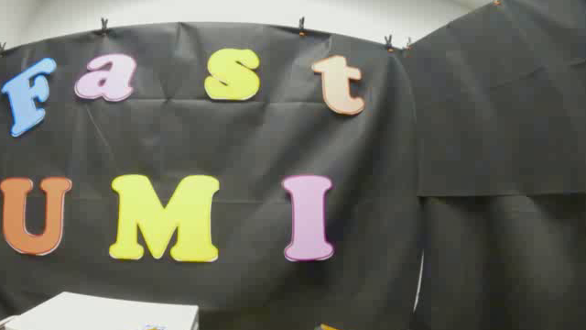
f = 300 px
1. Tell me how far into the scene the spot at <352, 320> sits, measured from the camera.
88.9cm
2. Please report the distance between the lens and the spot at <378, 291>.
93.1cm
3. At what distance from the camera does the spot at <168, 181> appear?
90.2cm
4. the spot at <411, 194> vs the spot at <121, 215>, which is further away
the spot at <411, 194>
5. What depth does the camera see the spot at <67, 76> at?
84.7cm
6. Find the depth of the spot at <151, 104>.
94.0cm
